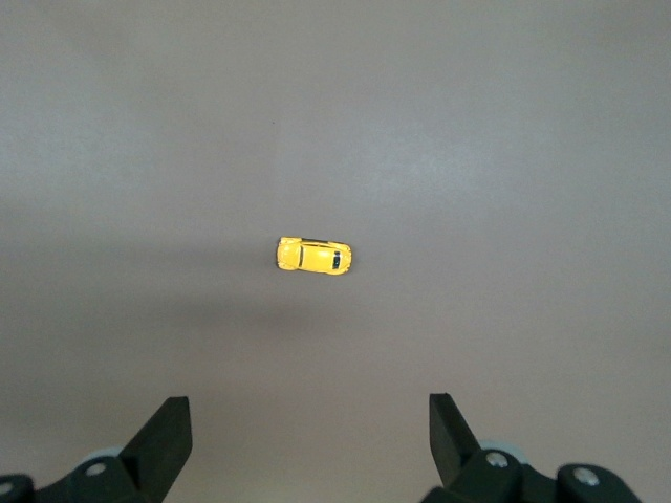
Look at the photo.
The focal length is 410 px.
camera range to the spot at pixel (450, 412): 13.1 cm.
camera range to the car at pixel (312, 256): 55.6 cm.
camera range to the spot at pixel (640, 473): 62.5 cm.
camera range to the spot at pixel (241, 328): 61.6 cm.
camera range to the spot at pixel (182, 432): 14.4 cm.
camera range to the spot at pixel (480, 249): 58.8 cm.
